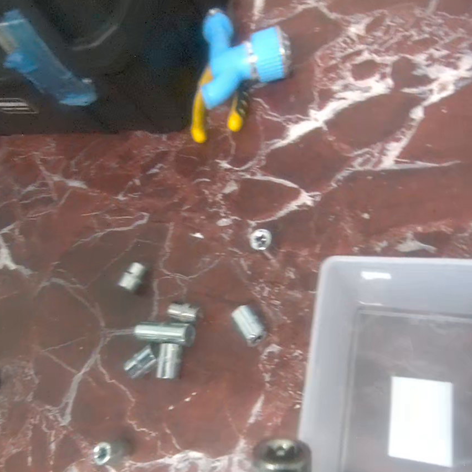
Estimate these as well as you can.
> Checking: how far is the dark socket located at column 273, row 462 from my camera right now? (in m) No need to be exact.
0.09
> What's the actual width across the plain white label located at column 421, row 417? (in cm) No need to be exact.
4
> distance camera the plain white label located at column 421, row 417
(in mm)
232
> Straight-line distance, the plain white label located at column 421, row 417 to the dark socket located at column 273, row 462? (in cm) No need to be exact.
18
